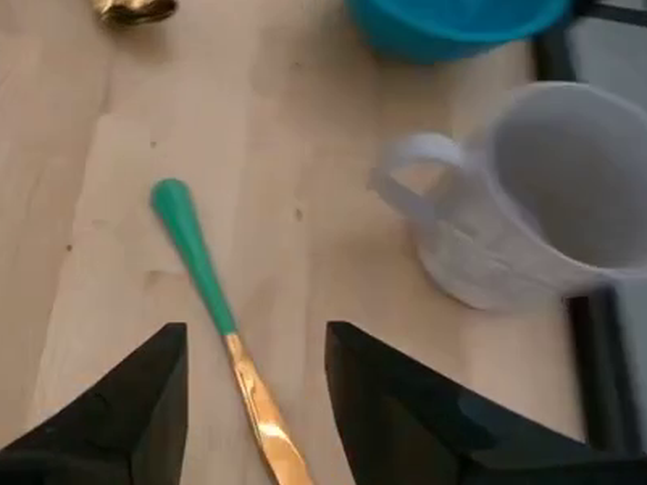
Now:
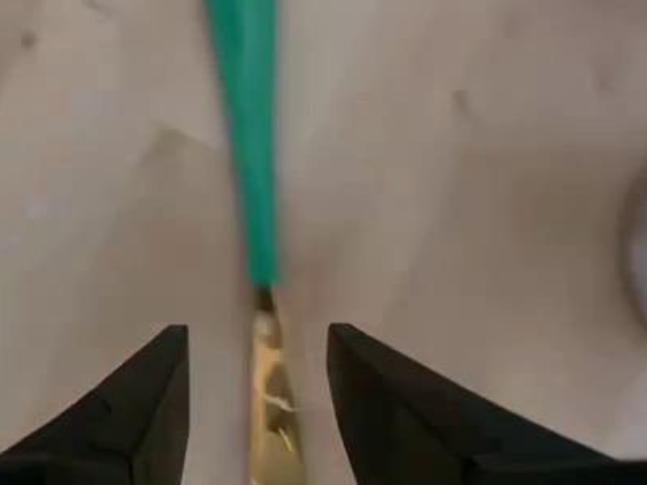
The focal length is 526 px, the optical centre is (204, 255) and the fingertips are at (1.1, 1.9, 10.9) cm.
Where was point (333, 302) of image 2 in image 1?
[275, 331]
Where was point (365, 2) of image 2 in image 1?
[232, 180]
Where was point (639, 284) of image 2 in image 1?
[435, 276]
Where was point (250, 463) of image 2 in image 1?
[264, 455]
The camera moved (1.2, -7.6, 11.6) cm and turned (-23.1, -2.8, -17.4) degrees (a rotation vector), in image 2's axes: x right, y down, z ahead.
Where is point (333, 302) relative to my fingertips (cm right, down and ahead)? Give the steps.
In image 1: (275, 331)
Lens distortion: small
Corrected for the turn = (275, 331) rotated by (23.1, 2.8, 17.4) degrees = (309, 141)
Shift in y = 141 - 302 = -161 px
Pixels from centre = 141 - 255 = -114 px
Depth = (focal length × move down - pixels from centre × move ahead) / shift = (526 × (-7.6) - (-114) × 11.6) / (-161) = (-3997.6 - (-1322.4)) / (-161) = -2675.2 / (-161) = 16.6 cm
Right of the camera = (x - centre x) × depth / focal length = (333 - 204) × 16.6 / 526 = 4.1 cm
Down from the camera = (y - centre y) × depth / focal length = (302 - 255) × 16.6 / 526 = 1.5 cm
From the fingertips = (right, down, depth) - fingertips = (4.1, 1.5, 16.6) - (1.1, 1.9, 10.9) = (3.0, -0.4, 5.7) cm
Between the fingers? no
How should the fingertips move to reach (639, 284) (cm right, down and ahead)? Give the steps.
In image 1: (435, 276)
Lens distortion: small
Corrected for the turn = (435, 276) rotated by (23.1, 2.8, 17.4) degrees = (492, 136)
Shift in y = 136 - 284 = -148 px
Pixels from centre = 136 - 255 = -119 px
Depth = (focal length × move down - pixels from centre × move ahead) / shift = (526 × (-7.6) - (-119) × 11.6) / (-148) = (-3997.6 - (-1380.4)) / (-148) = -2617.2 / (-148) = 17.7 cm
Right of the camera ≈ 14.9 cm
Down from the camera ≈ 1.0 cm
From the fingertips = (right, down, depth) - fingertips = (14.9, 1.0, 17.7) - (1.1, 1.9, 10.9) = (13.8, -0.9, 6.8) cm
Between the fingers? no
